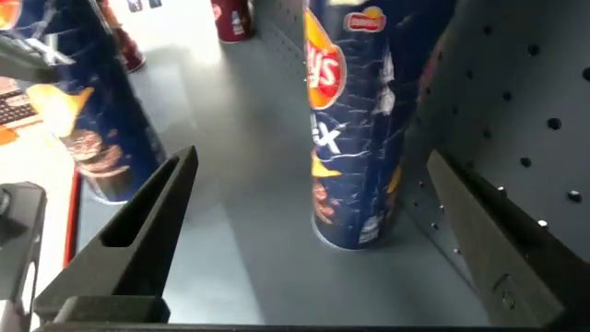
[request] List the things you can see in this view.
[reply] I can see dark blue chip canisters, dark red cans, a grey shelf, a perforated grey back panel and black gripper fingers.
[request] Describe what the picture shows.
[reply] A black gripper is open in front of a dark blue canister standing on a grey metal shelf, with another blue canister to the left and red cans further back.
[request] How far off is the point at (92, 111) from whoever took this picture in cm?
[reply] Approx. 18.5cm
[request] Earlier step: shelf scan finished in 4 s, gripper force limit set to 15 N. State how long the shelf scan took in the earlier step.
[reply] 4 s
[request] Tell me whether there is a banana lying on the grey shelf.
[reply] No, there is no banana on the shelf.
